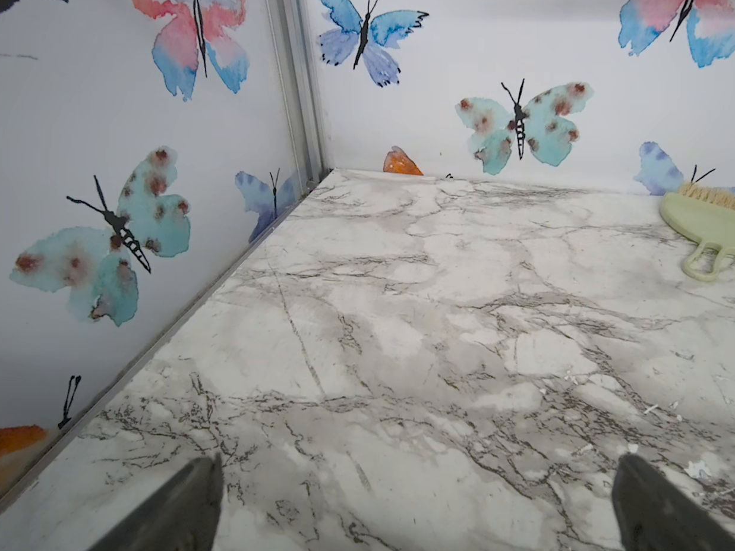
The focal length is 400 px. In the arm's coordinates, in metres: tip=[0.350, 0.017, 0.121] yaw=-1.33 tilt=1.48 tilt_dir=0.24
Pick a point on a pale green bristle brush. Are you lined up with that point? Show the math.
Pale green bristle brush: at (734, 235)
Going straight down, the gripper lands: below the picture
Offset right in the picture ≈ 0.298 m
Offset up in the picture ≈ 0.259 m
Picture right, in the arm's axes = (cos(yaw), sin(yaw)) = (cos(-1.33), sin(-1.33)) = (0.238, -0.971)
Picture up, in the arm's axes = (-sin(yaw), cos(yaw)) = (0.971, 0.238)
Move = offset right × picture right + offset up × picture up = 0.298 × (0.238, -0.971) + 0.259 × (0.971, 0.238) = (0.322, -0.228) m
New position = tip + move = (0.350, 0.017) + (0.322, -0.228) = (0.672, -0.211) m
Length of the move = √(0.322² + (-0.228)²) = 0.395 m
Lined up (within 0.02 m)? 0.395 ≥ 0.02, so no
